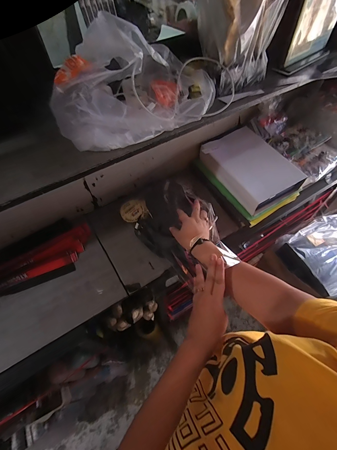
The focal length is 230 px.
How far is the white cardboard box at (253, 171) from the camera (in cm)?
75.5
